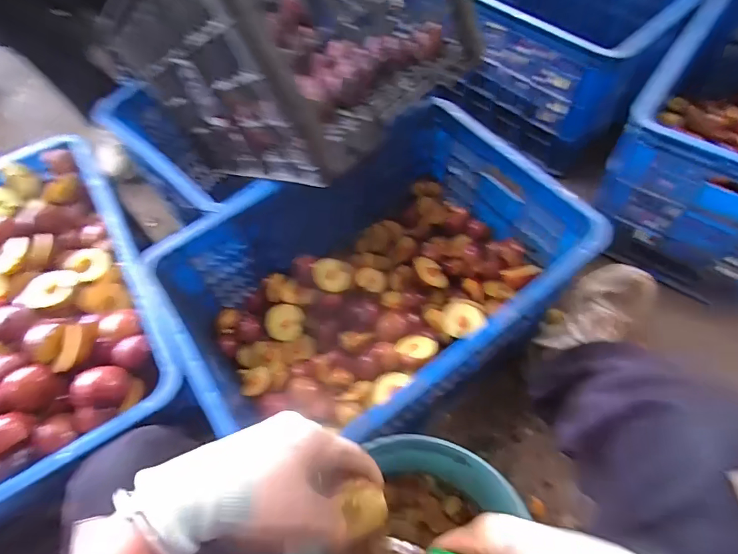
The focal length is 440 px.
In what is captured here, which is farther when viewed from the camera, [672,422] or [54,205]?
[54,205]

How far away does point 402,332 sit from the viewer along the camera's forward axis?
2.257 feet

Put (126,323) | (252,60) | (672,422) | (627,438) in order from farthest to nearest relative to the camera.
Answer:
(126,323) → (252,60) → (627,438) → (672,422)

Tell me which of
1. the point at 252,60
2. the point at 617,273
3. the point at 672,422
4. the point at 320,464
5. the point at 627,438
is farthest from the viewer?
the point at 617,273

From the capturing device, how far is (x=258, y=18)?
0.441 metres

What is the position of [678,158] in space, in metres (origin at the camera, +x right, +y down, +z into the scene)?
(0.483, -0.186, 0.684)

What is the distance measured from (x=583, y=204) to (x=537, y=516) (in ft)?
1.548

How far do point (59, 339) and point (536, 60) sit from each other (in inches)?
37.21

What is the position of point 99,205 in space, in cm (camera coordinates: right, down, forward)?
(-39.6, -10.5, 64.4)

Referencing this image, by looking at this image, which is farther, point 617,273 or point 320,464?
point 617,273

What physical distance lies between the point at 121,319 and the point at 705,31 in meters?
1.011

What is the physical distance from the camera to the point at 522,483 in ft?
2.305

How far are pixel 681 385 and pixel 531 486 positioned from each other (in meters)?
0.384

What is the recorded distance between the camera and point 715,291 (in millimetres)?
819

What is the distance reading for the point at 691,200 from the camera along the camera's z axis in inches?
28.09

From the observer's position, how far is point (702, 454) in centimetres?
31.3

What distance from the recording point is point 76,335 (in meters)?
0.523

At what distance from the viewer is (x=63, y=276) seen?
615 mm

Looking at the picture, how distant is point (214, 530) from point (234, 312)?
0.507 m

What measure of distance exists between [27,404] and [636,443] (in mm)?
641

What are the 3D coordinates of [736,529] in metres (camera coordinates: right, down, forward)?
(0.242, 0.166, 0.289)

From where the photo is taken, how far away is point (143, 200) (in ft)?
3.482

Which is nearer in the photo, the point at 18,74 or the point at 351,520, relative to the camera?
the point at 351,520
